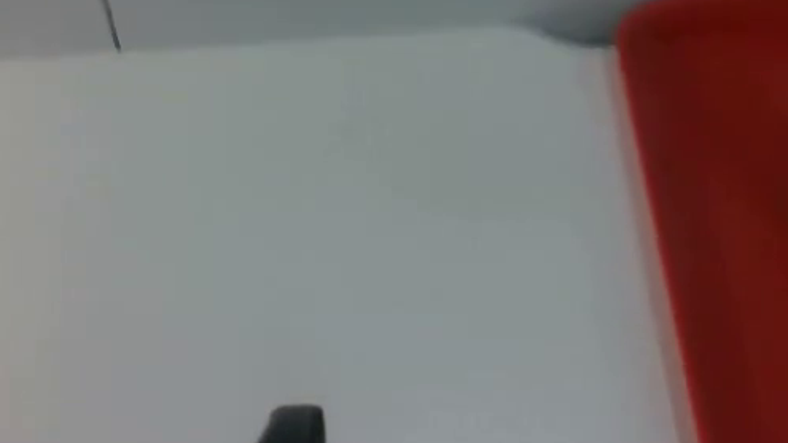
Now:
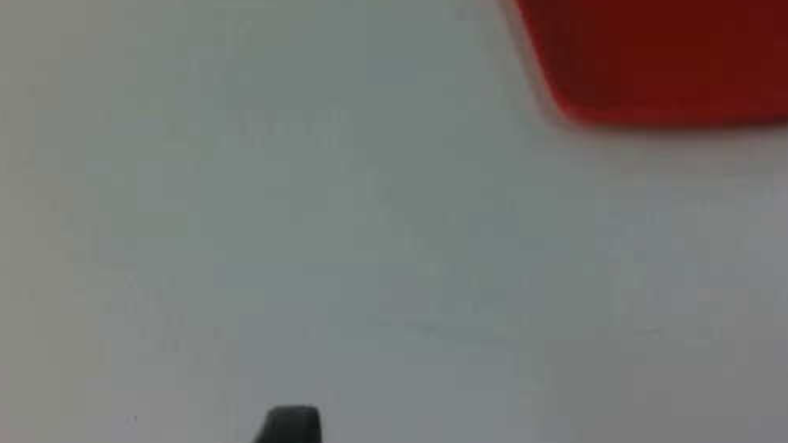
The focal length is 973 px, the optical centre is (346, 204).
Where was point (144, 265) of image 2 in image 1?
out of view
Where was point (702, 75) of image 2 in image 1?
out of view
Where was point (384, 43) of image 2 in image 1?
[511, 344]
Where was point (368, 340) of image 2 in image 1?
out of view
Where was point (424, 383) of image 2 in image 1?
out of view
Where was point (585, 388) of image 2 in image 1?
out of view
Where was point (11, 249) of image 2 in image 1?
out of view
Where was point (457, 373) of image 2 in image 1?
out of view
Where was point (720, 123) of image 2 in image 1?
out of view
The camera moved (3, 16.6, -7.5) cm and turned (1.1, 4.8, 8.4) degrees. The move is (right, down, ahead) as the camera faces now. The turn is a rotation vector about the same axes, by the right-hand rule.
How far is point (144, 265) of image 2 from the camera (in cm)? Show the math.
Match in image 1: out of view, so can't triangulate
Depth ≈ 48.2 cm
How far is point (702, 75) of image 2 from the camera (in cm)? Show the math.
Match in image 1: out of view, so can't triangulate
Depth ≈ 54.8 cm
